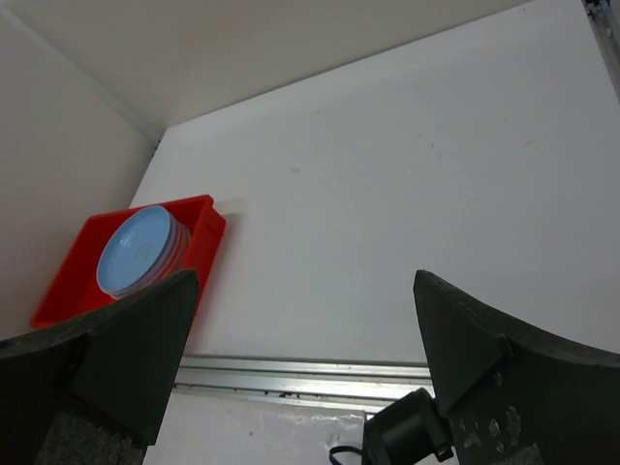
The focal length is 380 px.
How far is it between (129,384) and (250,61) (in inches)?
39.55

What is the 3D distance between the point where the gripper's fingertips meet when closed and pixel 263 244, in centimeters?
59.1

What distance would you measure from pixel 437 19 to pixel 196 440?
928 mm

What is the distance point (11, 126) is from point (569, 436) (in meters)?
1.17

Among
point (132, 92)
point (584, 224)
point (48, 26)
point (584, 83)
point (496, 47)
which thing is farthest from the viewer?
point (132, 92)

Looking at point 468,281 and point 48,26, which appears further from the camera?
point 48,26

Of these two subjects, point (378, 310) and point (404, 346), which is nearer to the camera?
point (404, 346)

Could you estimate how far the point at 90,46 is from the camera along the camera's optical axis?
1.00m

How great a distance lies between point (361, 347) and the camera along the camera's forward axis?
21.03 inches

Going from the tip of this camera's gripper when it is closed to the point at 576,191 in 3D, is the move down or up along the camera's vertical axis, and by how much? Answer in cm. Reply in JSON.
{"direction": "up", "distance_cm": 7.1}

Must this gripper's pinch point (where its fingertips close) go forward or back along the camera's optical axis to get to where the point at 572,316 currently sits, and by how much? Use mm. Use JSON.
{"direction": "forward", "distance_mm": 286}

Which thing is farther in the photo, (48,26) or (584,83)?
(48,26)

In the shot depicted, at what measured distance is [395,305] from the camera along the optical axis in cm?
54.3

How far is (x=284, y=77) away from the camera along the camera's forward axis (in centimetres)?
100.3

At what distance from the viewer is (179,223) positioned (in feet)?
2.58

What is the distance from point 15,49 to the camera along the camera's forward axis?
929 millimetres

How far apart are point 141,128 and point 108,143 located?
136 millimetres

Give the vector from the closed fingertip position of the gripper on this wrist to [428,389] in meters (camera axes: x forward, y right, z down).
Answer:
(0.317, 0.141, 0.178)

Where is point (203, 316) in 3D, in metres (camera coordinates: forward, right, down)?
(0.706, -0.214, 0.161)

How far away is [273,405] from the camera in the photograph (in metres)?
0.55

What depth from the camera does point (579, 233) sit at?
0.47m

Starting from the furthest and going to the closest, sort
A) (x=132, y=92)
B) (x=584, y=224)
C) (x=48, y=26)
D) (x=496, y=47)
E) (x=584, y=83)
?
1. (x=132, y=92)
2. (x=48, y=26)
3. (x=496, y=47)
4. (x=584, y=83)
5. (x=584, y=224)

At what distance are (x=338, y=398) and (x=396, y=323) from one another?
130mm

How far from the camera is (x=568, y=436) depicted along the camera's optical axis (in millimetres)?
61

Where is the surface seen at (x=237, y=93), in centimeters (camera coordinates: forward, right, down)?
(107.3, -22.9, -38.6)

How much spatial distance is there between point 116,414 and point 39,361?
33mm

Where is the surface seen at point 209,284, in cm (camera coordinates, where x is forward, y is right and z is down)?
(74.1, -21.3, 10.6)
